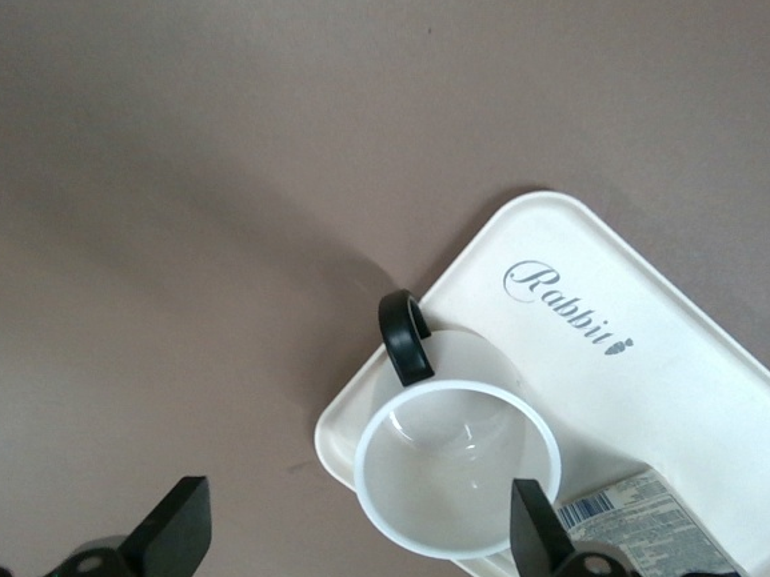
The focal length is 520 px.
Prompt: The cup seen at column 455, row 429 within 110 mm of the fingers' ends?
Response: nope

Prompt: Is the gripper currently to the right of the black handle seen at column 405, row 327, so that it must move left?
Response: nope

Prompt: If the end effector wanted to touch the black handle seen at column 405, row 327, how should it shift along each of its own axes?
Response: right: 16 mm; up: 49 mm; forward: 76 mm

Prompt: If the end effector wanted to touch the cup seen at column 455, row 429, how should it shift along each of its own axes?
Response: right: 49 mm; down: 25 mm; forward: 157 mm

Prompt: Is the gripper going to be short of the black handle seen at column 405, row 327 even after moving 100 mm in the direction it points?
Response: nope

